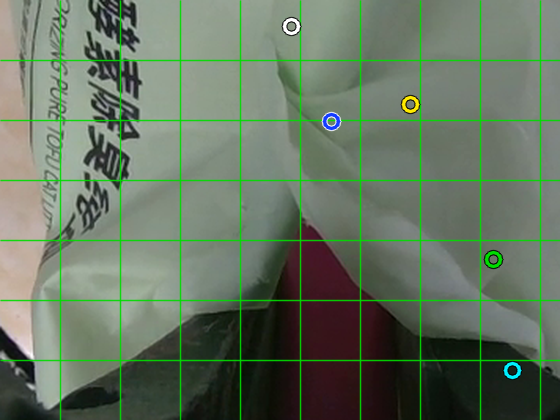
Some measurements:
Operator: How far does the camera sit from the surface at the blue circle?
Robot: Roughly 9.7cm
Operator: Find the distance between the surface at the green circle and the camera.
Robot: Roughly 10.8cm
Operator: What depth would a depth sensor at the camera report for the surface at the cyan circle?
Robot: Roughly 8.2cm
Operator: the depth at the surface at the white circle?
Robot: Roughly 9.7cm
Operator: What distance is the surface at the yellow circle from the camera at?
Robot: Roughly 10.2cm
